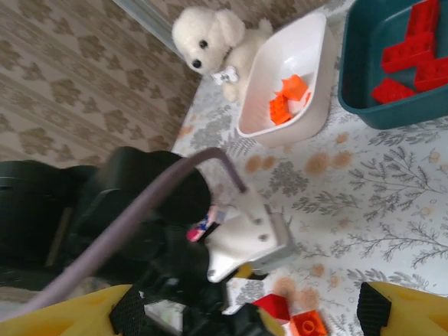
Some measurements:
In the camera image, which way should you move to go from the red lego @ (274, 304) toward the small red plastic brick @ (436, 73), right or left? Answer in JSON. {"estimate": "right"}
If the small red plastic brick @ (436, 73) were shoved to the left across the picture, would it head toward the middle or the edge? Answer in JSON. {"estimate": "the middle"}
